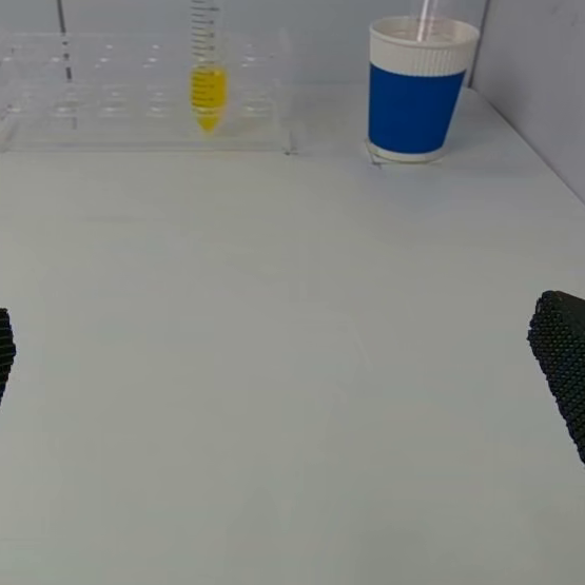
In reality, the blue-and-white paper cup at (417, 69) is 6.3 cm wide.
